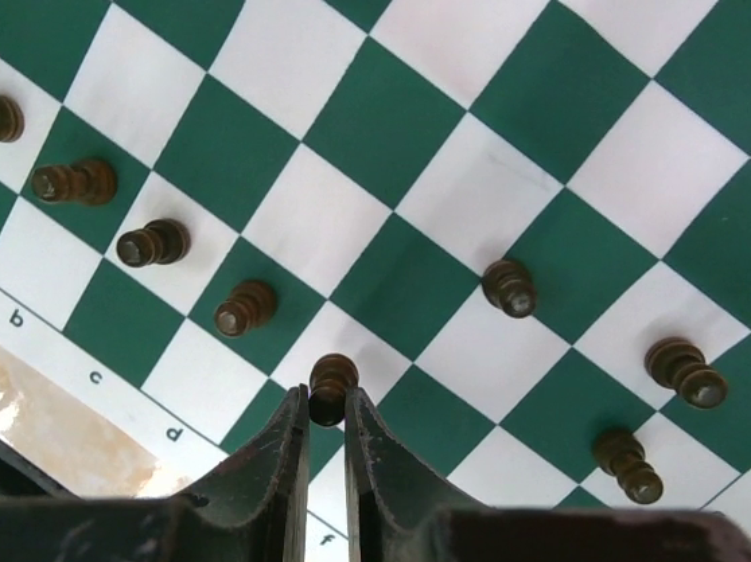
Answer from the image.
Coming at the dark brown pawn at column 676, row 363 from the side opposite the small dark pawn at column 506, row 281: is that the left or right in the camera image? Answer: right
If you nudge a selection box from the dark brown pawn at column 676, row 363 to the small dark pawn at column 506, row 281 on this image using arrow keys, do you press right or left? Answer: left
